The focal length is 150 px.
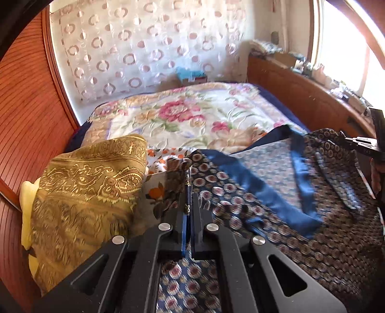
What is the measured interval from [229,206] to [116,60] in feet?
6.001

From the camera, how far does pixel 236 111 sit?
34.40 inches

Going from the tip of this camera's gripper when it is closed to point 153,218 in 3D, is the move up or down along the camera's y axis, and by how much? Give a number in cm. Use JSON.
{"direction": "down", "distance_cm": 4.2}

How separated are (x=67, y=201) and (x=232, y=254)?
0.554 feet

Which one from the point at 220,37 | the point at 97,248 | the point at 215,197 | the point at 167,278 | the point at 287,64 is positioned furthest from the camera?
the point at 220,37

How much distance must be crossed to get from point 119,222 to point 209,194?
0.417 feet

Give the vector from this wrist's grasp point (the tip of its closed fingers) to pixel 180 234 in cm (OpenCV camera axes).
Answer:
(-0.5, 0.5, -5.6)

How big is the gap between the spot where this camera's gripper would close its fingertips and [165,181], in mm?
95

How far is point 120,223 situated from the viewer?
123mm

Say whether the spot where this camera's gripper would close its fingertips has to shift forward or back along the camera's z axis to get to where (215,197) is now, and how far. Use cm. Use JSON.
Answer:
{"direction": "forward", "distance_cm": 7.2}

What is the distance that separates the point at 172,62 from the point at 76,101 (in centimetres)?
134.4

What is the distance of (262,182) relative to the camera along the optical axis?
0.722 ft

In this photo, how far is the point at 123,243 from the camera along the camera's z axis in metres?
0.062

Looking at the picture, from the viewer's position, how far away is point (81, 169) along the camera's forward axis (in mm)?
160

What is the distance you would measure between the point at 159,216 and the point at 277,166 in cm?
22.1

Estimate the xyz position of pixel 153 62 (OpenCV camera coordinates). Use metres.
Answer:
(-0.420, -1.157, 1.412)

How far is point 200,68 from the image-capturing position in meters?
1.593

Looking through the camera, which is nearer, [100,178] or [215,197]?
[100,178]

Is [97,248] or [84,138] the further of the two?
[84,138]

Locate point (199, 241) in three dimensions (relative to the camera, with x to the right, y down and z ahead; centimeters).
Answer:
(0.6, 4.3, 7.1)

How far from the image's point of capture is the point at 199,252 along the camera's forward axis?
0.064 m

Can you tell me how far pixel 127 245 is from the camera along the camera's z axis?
65 millimetres

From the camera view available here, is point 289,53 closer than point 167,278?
No

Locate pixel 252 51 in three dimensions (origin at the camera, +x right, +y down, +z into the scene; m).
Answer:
(0.868, -1.512, 1.473)

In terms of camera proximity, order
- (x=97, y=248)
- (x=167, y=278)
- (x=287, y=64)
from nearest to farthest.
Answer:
(x=97, y=248)
(x=167, y=278)
(x=287, y=64)

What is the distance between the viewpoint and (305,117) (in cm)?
112.2

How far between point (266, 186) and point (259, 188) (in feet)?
0.052
